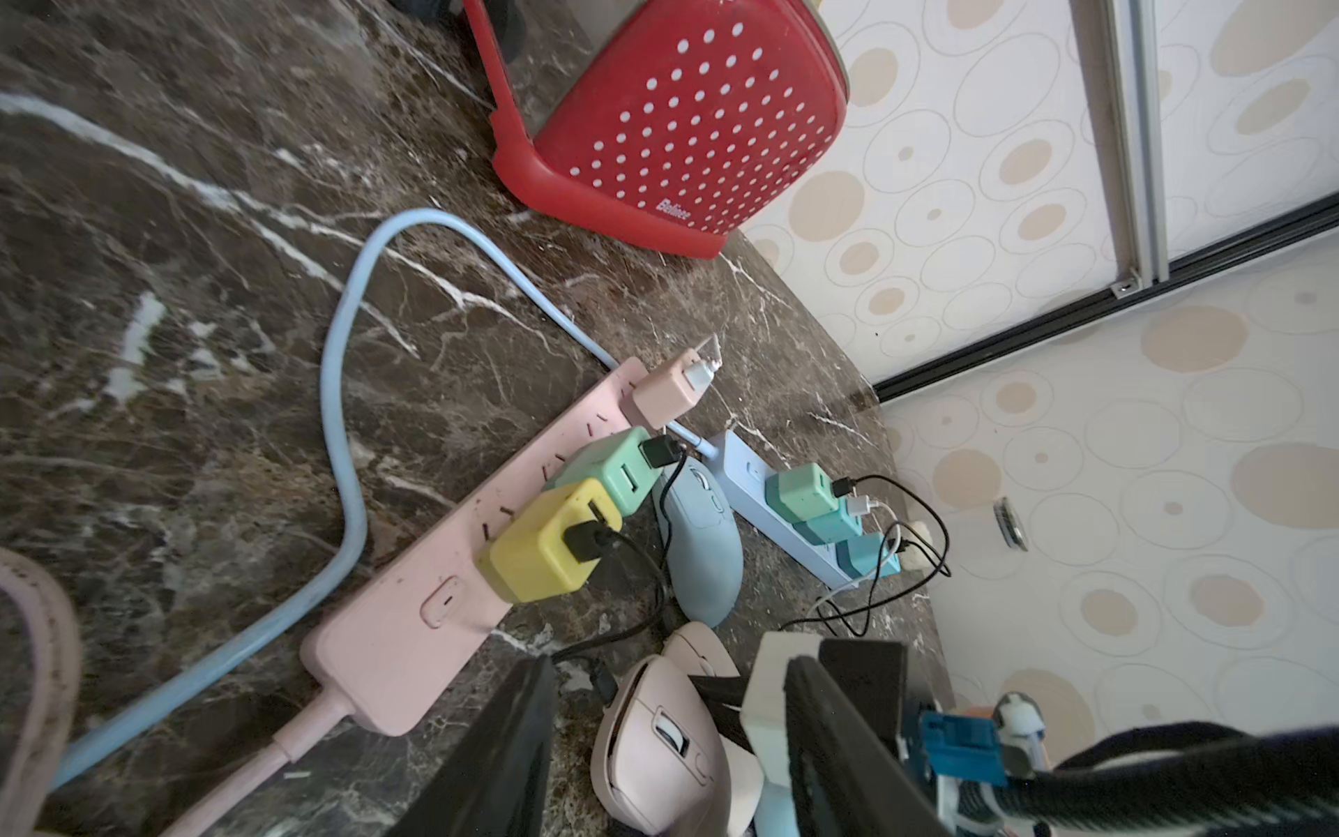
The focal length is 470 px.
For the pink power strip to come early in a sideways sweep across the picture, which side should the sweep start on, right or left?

left

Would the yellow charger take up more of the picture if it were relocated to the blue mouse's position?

no

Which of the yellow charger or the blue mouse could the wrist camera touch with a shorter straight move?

the yellow charger

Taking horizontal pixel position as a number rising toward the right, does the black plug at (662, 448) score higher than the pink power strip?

yes

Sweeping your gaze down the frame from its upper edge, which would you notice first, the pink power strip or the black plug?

the black plug

